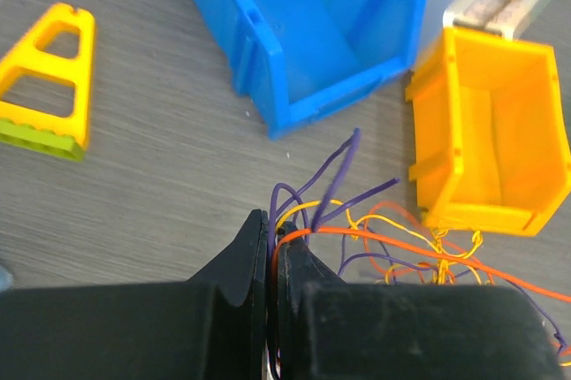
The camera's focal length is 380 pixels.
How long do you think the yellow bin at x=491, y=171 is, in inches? Around 7.3 in long.
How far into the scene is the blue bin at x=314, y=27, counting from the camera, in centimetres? About 40.5 cm from the camera.
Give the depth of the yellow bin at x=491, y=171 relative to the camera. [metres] The yellow bin at x=491, y=171 sits about 0.409 m away.
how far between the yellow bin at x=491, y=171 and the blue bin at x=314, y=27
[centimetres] Just about 24.6 cm.
